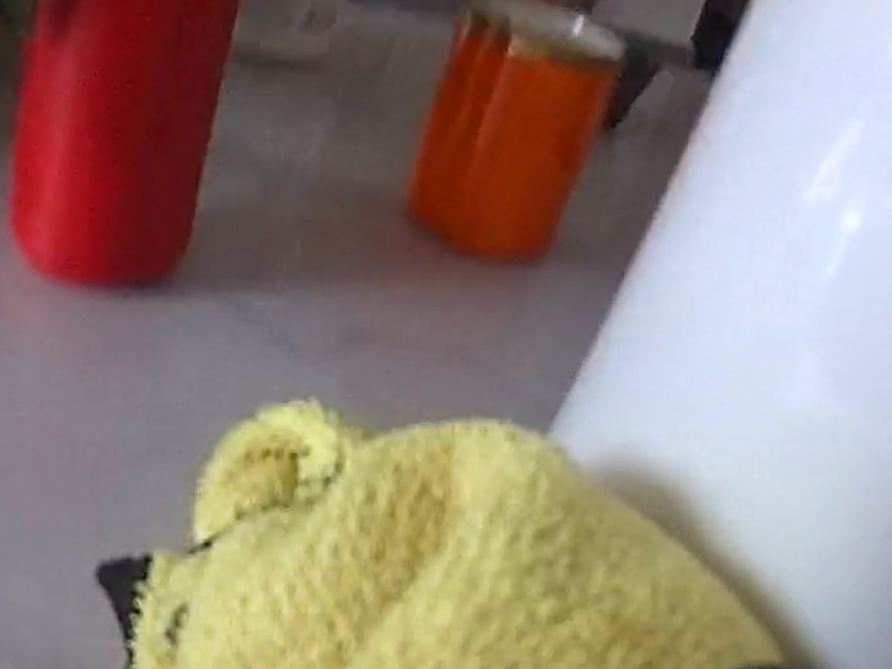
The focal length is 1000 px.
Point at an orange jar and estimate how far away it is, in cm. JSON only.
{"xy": [527, 81], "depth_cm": 39.5}
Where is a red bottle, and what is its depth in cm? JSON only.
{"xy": [133, 20], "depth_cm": 28.5}
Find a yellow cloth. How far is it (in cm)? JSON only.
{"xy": [401, 625], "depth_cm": 8.3}
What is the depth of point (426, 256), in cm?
42.5
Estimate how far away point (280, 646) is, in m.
0.087
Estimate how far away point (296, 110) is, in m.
0.519
